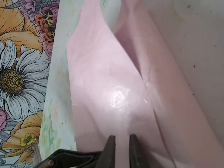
gripper line to the creased paper at <104, 66>, vertical (wrist cam) (millimetres; use signs: + is up): 41
L/R of the creased paper at <104, 66> w.r.t. gripper: left
the creased paper at <104, 66> offset from the fingertips along pointing direction (millimetres): 34
